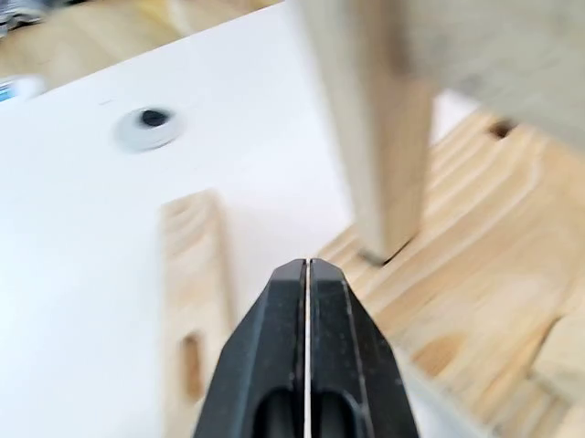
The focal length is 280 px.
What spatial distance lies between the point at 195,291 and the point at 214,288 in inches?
0.44

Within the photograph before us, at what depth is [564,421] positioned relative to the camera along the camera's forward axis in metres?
0.116

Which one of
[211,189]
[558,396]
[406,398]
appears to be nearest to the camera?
[406,398]

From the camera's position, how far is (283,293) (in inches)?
2.84

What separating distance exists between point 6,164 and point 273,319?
0.304 m

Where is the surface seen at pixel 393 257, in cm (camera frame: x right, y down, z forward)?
(4.9, 1.0, 14.8)

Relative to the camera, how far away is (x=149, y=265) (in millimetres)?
179

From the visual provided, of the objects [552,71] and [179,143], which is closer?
[552,71]

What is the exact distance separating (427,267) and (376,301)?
0.034 m

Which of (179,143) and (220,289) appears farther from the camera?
(179,143)

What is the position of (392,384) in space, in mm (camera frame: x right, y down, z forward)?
(19, 30, 56)

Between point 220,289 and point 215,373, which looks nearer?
point 215,373

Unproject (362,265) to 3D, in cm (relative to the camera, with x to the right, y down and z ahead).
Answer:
(3.3, 1.4, 14.7)

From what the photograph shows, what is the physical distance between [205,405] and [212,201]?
0.158m

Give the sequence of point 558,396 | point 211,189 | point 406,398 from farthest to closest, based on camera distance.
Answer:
point 211,189
point 558,396
point 406,398

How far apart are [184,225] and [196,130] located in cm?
11.1

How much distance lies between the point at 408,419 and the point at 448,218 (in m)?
0.132

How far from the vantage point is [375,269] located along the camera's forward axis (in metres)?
0.145

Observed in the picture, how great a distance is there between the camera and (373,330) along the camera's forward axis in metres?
0.063

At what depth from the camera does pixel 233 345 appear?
0.061 m

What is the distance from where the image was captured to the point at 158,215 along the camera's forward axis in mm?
199

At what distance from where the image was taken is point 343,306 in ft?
0.224

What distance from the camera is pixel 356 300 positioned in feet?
0.229
